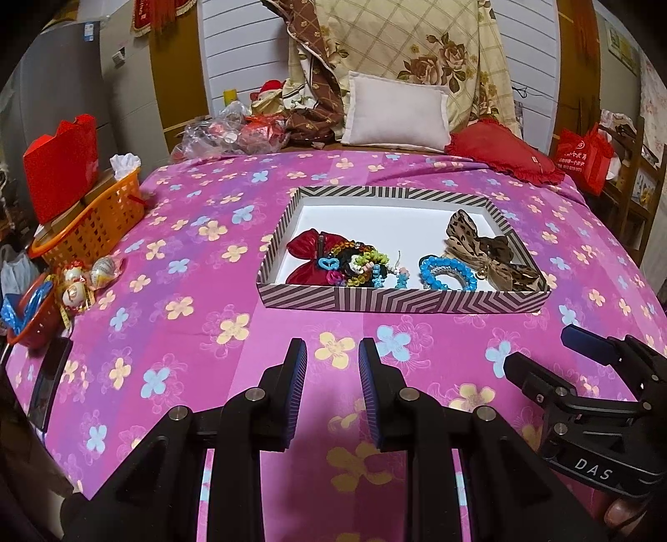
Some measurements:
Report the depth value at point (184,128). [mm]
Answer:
about 1023 millimetres
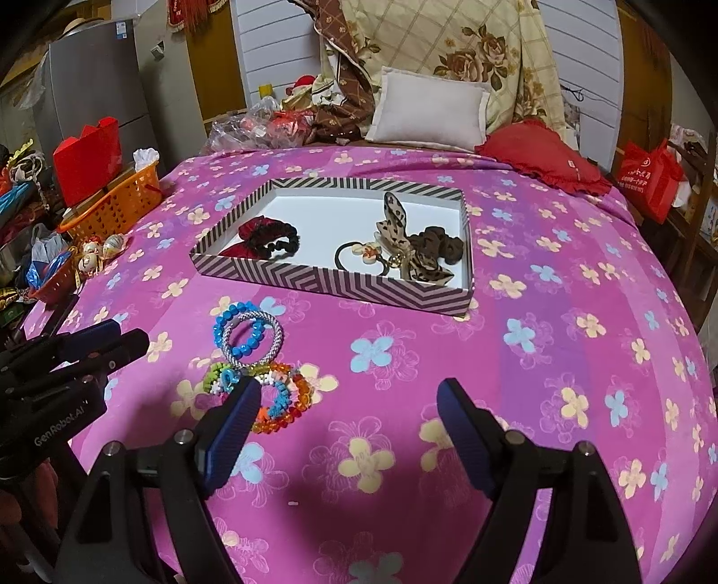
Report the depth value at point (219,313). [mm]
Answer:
about 278 millimetres
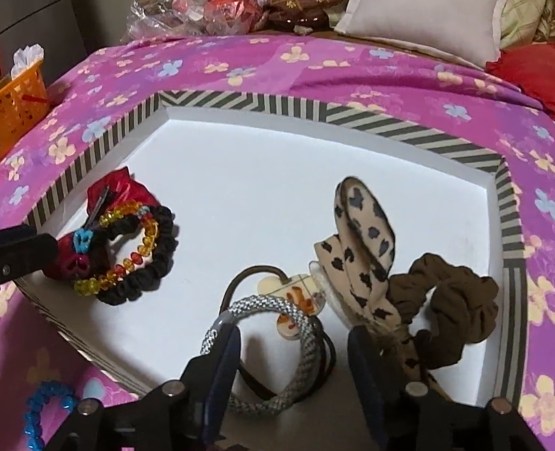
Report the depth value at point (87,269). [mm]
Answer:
about 161 millimetres
